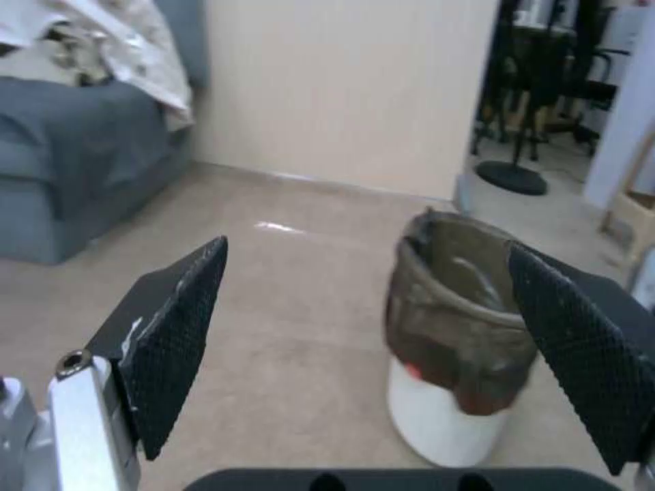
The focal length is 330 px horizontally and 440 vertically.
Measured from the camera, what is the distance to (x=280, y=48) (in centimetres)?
130.1

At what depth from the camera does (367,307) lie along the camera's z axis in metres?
0.848

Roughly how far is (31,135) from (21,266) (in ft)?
0.780

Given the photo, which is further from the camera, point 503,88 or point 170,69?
point 503,88

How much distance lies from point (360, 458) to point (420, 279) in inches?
9.44

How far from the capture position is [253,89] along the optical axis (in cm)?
134.8

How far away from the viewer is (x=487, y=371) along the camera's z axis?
0.440 meters

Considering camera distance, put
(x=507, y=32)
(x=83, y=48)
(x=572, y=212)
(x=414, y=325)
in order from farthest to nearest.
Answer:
(x=507, y=32)
(x=572, y=212)
(x=83, y=48)
(x=414, y=325)

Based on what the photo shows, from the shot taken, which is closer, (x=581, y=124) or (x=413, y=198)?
(x=413, y=198)

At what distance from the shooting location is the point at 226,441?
51.3 cm

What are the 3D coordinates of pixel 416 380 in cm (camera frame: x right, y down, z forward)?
(13.8, 15.1, 51.6)

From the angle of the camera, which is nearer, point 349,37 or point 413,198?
point 349,37

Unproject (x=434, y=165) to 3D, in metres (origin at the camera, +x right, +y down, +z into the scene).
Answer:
(0.462, -0.272, 1.442)

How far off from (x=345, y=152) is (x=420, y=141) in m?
0.317

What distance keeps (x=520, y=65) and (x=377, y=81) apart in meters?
1.300

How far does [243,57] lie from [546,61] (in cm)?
185.9

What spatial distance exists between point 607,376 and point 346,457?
51.1cm

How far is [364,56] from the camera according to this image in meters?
1.308

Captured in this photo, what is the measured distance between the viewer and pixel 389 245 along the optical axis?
111.6 centimetres

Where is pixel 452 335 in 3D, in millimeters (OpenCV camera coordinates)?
(169, 86, 450)

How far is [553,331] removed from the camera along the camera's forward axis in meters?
0.092

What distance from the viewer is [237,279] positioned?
2.792ft

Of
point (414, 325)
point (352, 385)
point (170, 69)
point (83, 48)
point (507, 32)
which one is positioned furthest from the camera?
point (507, 32)
